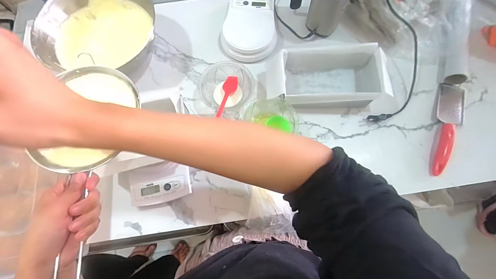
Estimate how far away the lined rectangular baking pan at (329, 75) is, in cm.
50.6
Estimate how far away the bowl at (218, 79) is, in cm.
52.0
